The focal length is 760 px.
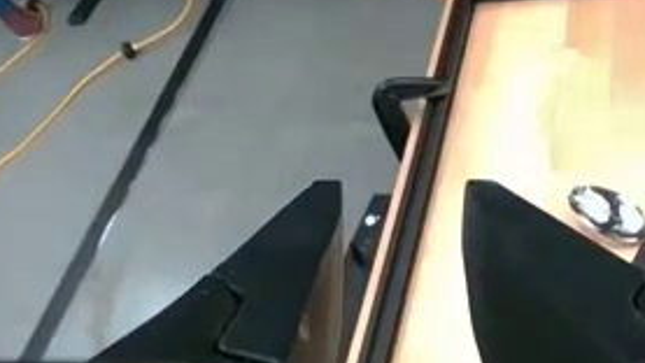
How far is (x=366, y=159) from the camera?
196.1 centimetres

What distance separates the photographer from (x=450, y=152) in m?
0.727

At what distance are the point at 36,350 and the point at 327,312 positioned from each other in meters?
2.073

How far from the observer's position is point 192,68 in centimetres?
250.3

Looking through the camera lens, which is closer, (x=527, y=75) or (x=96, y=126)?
(x=527, y=75)

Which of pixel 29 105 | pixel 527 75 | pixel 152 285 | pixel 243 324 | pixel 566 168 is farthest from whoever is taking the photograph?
pixel 29 105

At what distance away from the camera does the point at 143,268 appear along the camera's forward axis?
2021 millimetres

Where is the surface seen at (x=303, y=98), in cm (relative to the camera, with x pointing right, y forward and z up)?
(-5.5, 219.3, 24.4)

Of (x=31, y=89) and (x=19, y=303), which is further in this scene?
(x=31, y=89)

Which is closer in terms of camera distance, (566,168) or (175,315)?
(175,315)

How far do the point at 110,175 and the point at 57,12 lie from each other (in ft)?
3.760

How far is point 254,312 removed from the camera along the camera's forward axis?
0.069 meters

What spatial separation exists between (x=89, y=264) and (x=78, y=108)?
71.9cm

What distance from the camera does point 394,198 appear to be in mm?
699

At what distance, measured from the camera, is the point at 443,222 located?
680mm

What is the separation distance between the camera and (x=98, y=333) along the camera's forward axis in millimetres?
1936

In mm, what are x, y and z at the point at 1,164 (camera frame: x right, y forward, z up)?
(-1089, 2549, 62)

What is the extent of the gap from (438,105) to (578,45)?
0.154m

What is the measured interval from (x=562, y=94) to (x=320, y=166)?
1.314 m

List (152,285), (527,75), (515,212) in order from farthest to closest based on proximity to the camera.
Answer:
(152,285), (527,75), (515,212)

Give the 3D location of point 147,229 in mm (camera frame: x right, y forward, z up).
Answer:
(-482, 2104, -127)

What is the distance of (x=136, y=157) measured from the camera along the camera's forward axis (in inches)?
91.02

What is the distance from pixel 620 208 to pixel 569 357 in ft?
1.885
